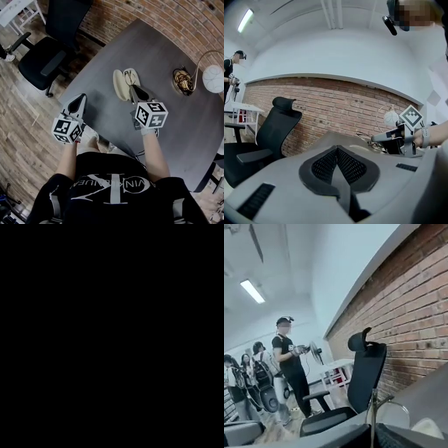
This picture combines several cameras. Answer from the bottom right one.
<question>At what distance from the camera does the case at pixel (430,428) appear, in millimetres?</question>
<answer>133</answer>
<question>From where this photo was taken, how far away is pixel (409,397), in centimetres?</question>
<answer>32.5</answer>
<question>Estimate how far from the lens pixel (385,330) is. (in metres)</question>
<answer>1.005</answer>
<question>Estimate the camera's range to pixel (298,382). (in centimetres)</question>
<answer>199.5</answer>
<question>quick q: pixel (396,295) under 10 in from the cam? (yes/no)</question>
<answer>no</answer>
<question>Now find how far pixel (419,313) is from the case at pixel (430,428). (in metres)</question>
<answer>0.646</answer>
